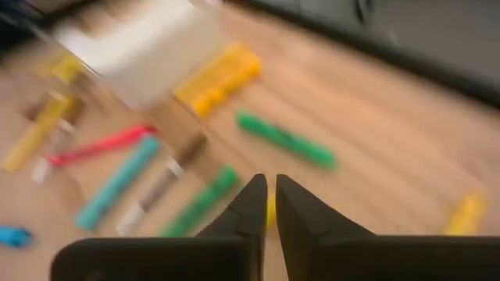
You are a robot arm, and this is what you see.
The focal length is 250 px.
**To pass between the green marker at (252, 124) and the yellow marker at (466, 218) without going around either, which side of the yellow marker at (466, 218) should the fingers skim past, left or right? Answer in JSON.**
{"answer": "left"}

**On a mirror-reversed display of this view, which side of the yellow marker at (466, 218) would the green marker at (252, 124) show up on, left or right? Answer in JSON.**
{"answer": "right"}

